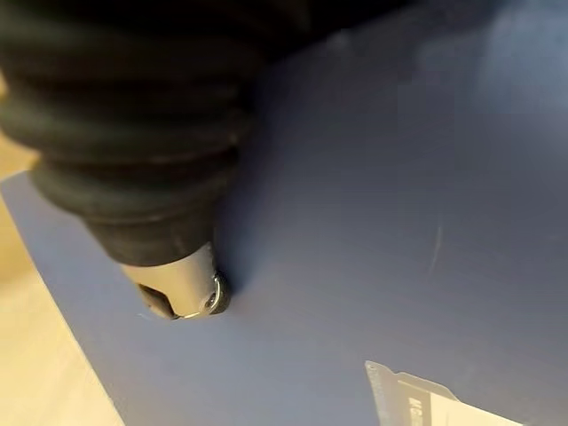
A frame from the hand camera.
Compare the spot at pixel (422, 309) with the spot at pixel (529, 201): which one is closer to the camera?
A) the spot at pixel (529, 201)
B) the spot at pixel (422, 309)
A) the spot at pixel (529, 201)
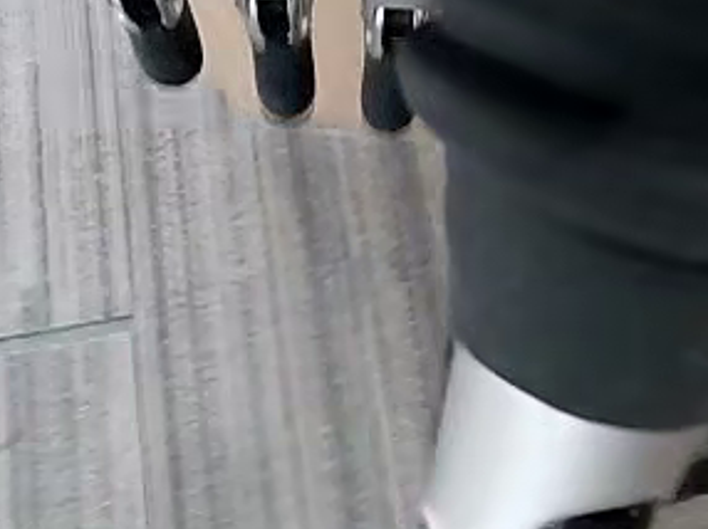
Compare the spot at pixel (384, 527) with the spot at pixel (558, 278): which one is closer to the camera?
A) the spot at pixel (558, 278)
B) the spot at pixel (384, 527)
A) the spot at pixel (558, 278)
